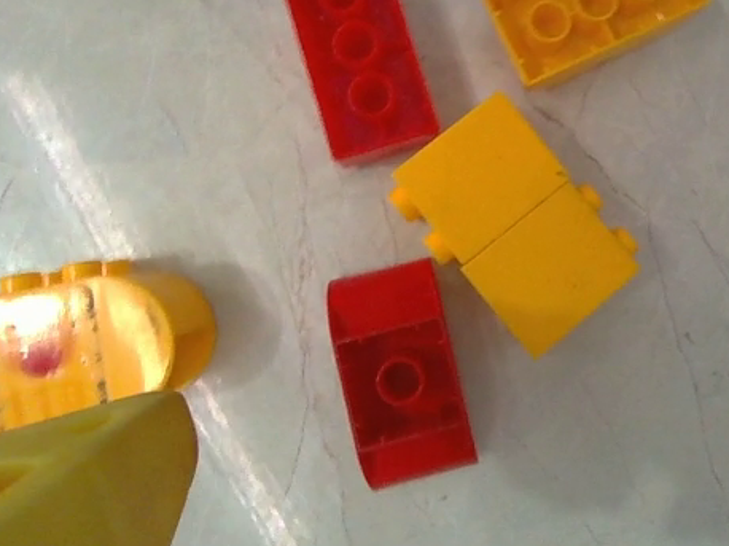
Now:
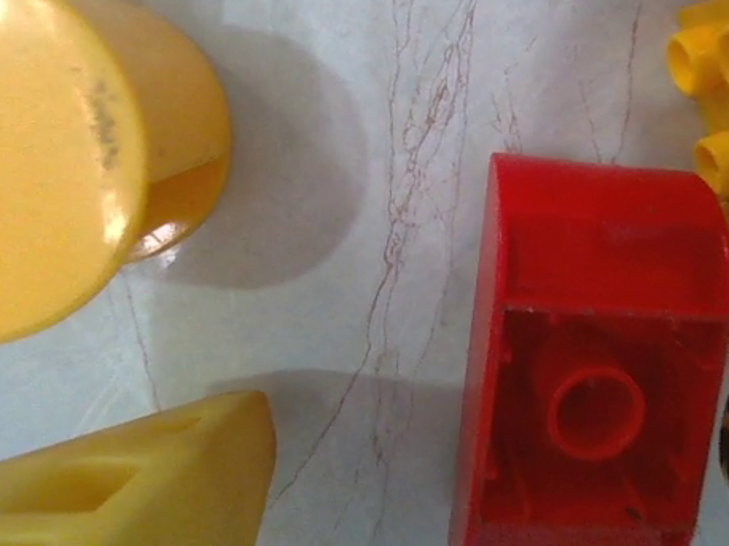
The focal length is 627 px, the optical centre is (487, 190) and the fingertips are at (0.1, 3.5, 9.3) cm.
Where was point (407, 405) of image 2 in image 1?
[336, 422]
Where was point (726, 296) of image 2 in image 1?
[435, 306]
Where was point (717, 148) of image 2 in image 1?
[428, 242]
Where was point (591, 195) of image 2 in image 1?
[369, 283]
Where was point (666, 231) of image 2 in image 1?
[405, 287]
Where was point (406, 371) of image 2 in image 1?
[330, 404]
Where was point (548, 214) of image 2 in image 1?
[351, 298]
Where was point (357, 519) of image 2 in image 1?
[331, 494]
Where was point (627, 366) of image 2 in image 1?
[410, 355]
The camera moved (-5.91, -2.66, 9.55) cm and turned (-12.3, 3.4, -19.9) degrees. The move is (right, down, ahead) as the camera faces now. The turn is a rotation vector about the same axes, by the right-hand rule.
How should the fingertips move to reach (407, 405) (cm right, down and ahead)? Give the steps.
In image 1: (336, 422)
Lens distortion: small
Corrected for the turn = (336, 422) rotated by (12.3, -3.4, 19.9) degrees = (258, 215)
Shift in y = 215 - 405 = -190 px
Pixels from centre = 215 - 190 = 25 px
Depth = (focal length · move down - pixels from centre · move ahead) / shift = (627 · (-2.66) - 25 · 9.55) / (-190) = (-1667.82 - 238.75) / (-190) = -1906.57 / (-190) = 10.0 cm
Right of the camera = (x - centre x) · depth / focal length = (407 - 487) · 10.0 / 627 = -1.3 cm
Down from the camera = (y - centre y) · depth / focal length = (405 - 190) · 10.0 / 627 = 3.4 cm
From the fingertips = (right, down, depth) - fingertips = (-1.3, 3.4, 10.0) - (0.1, 3.5, 9.3) = (-1.4, -0.1, 0.7) cm
Between the fingers? maybe
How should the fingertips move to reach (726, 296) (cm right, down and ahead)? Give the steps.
In image 1: (435, 306)
Lens distortion: small
Corrected for the turn = (435, 306) rotated by (12.3, -3.4, 19.9) degrees = (386, 142)
Shift in x = 386 - 726 = -340 px
Pixels from centre = 386 - 487 = -101 px
Depth = (focal length · move right - pixels from centre · move ahead) / shift = (627 · (-5.91) - (-101) · 9.55) / (-340) = (-3705.57 - (-964.55)) / (-340) = -2741.02 / (-340) = 8.1 cm
Right of the camera = (x - centre x) · depth / focal length = (726 - 487) · 8.1 / 627 = 3.1 cm
Down from the camera = (y - centre y) · depth / focal length = (296 - 190) · 8.1 / 627 = 1.4 cm
From the fingertips = (right, down, depth) - fingertips = (3.1, 1.4, 8.1) - (0.1, 3.5, 9.3) = (3.0, -2.1, -1.2) cm
Between the fingers? no
